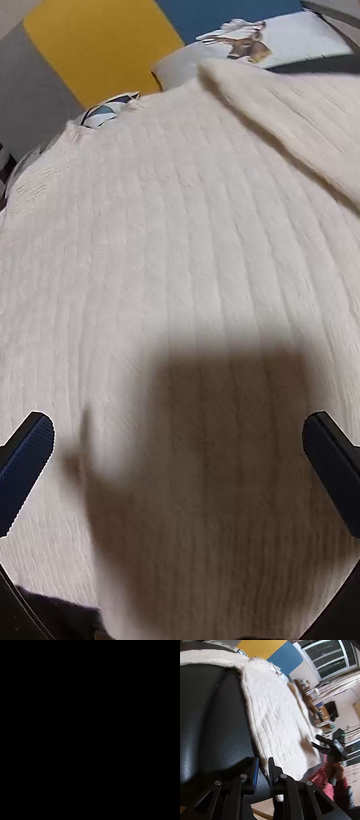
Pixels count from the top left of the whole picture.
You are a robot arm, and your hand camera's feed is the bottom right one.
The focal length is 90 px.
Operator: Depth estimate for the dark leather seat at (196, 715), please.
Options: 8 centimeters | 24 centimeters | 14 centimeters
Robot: 8 centimeters
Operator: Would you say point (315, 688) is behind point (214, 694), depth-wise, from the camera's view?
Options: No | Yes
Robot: Yes
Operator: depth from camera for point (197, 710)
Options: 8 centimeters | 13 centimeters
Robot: 8 centimeters
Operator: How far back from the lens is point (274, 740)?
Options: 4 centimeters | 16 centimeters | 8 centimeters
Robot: 16 centimeters
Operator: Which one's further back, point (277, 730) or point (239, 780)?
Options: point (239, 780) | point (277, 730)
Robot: point (277, 730)
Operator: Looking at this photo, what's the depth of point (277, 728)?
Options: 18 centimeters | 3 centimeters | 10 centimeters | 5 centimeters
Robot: 18 centimeters
